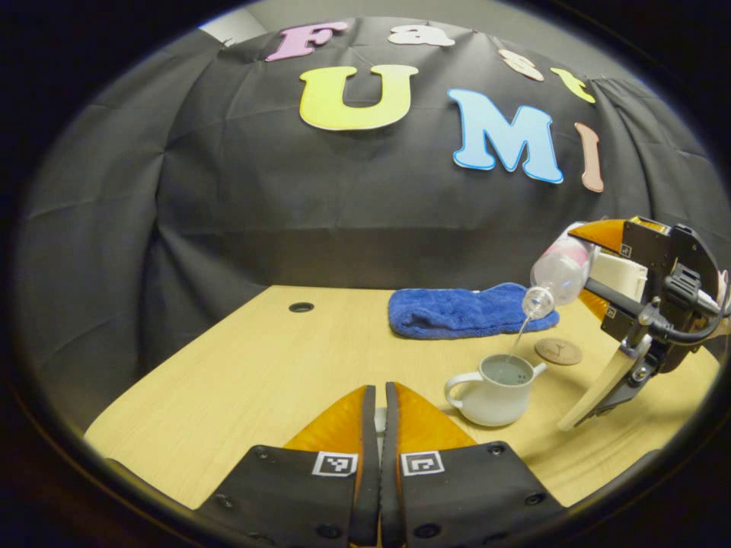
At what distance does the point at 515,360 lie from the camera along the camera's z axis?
0.222 m

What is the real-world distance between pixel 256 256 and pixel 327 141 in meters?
0.408

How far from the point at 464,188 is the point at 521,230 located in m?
0.226

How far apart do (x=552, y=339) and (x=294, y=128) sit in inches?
32.51

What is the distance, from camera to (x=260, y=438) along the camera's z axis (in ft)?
0.554

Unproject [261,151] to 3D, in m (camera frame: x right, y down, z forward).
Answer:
(-0.284, -0.378, 0.538)

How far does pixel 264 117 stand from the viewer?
1.666ft

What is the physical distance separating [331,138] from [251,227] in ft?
1.135

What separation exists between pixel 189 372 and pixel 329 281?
46.2 centimetres

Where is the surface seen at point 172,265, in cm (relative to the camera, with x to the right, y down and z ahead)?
(-61.9, -3.7, 60.0)

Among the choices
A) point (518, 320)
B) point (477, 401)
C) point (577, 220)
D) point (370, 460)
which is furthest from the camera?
point (577, 220)

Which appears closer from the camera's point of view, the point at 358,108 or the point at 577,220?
the point at 358,108

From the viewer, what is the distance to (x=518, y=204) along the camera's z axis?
0.580 metres

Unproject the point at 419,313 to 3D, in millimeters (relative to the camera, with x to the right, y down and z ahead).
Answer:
(95, 78, 413)

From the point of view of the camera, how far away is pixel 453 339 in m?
0.396

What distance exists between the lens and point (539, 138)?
512 mm

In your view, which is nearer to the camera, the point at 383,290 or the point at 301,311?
the point at 301,311

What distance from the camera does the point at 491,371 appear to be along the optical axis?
230mm

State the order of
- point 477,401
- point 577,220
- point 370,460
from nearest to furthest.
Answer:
1. point 370,460
2. point 477,401
3. point 577,220

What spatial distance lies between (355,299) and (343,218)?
237mm

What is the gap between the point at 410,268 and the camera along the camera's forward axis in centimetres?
64.7

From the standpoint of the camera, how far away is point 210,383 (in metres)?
0.239

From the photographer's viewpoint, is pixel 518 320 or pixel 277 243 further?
pixel 277 243
